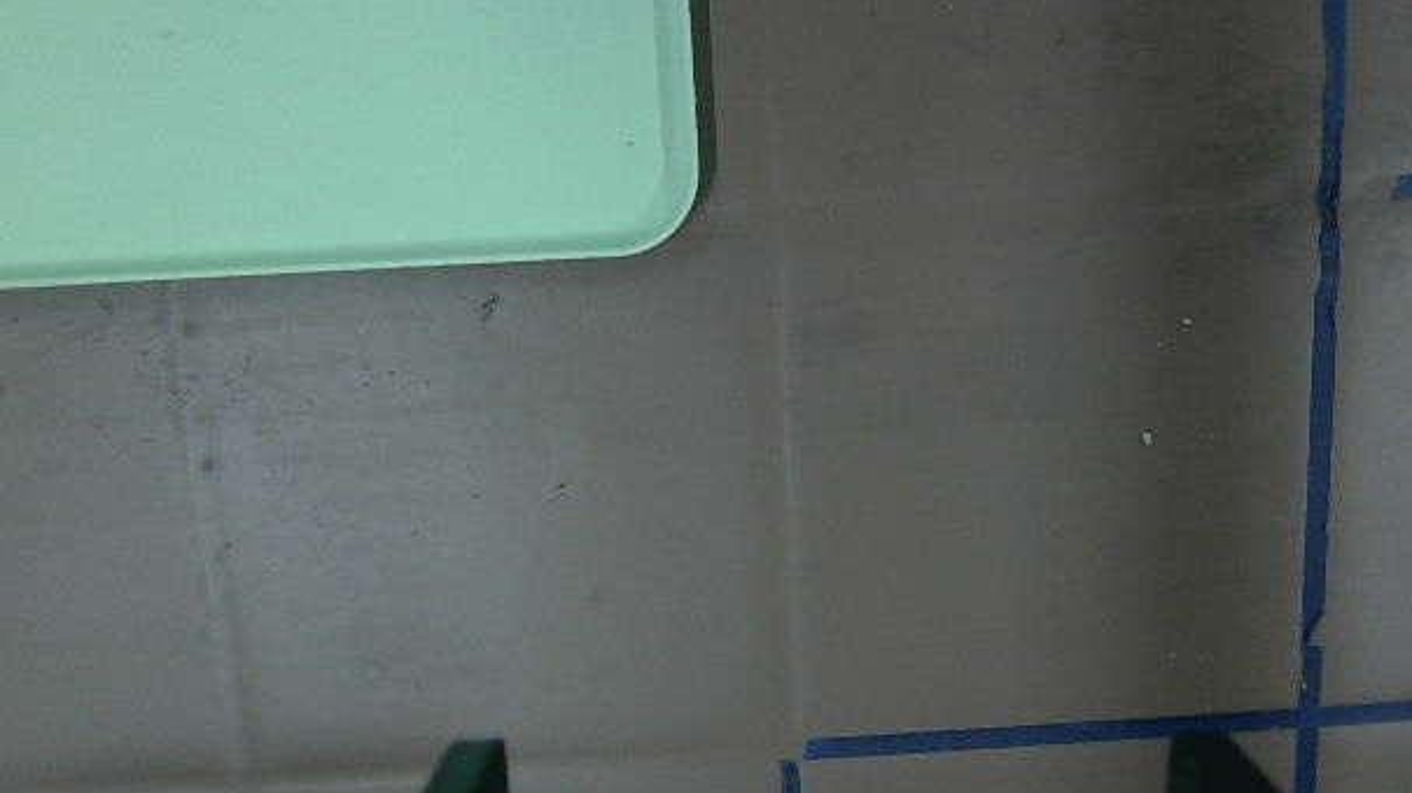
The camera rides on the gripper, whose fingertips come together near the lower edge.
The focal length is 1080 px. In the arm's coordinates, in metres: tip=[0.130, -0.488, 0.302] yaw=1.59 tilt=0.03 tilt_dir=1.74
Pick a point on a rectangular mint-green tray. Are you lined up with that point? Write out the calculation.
Rectangular mint-green tray: pixel (309, 38)
Spot straight below the gripper: (763, 439)
Offset right in the picture ≈ -0.176 m
Offset up in the picture ≈ 0.168 m
Picture right, in the arm's axes = (cos(yaw), sin(yaw)) = (cos(1.59), sin(1.59)) = (-0.019, 1.000)
Picture up, in the arm's axes = (-sin(yaw), cos(yaw)) = (-1.000, -0.019)
Move = offset right × picture right + offset up × picture up = -0.176 × (-0.019, 1.000) + 0.168 × (-1.000, -0.019) = (-0.165, -0.179) m
Goal = tip + move = (0.130, -0.488) + (-0.165, -0.179) = (-0.035, -0.667) m
Length of the move = √((-0.165)² + (-0.179)²) = 0.243 m
Lined up (within 0.02 m)? 0.243 ≥ 0.02, so no
